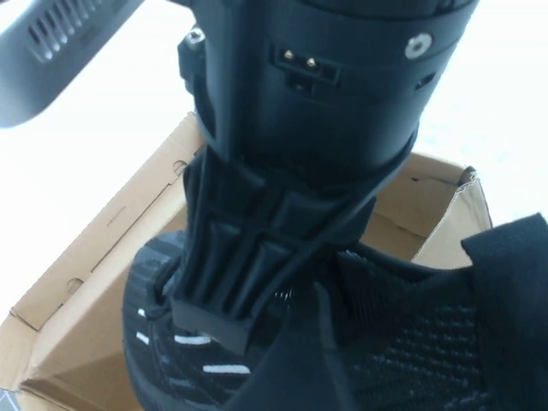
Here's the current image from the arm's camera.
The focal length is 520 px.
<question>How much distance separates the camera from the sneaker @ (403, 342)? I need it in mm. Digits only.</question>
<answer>140</answer>
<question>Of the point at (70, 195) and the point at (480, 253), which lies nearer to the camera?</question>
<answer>point at (480, 253)</answer>
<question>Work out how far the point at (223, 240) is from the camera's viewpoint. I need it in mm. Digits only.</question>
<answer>130</answer>
